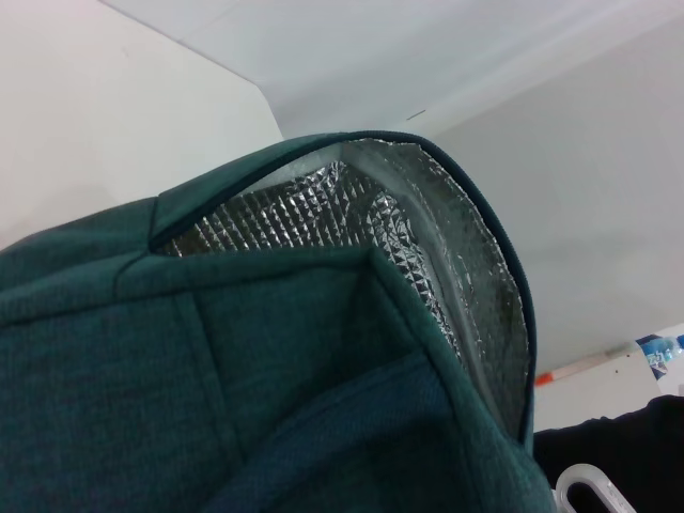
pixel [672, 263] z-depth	1.4 metres
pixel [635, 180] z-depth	1.3 metres
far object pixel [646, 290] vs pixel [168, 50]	Pixel [646, 290]
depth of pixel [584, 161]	1.4 metres
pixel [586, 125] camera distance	1.4 metres
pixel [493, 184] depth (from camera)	1.4 metres
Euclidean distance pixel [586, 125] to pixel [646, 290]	0.4 metres
